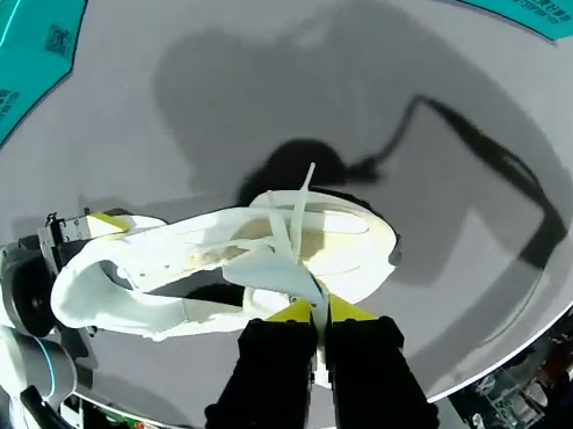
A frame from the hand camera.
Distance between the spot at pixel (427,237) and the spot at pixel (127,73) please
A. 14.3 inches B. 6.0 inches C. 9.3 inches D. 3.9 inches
A
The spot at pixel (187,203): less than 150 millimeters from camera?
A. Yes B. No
B
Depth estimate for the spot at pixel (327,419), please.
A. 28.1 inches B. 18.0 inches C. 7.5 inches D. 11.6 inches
D
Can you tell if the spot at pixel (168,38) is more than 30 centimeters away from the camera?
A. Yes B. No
B
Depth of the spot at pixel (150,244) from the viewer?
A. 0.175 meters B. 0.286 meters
A
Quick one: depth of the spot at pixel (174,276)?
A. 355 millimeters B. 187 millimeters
B
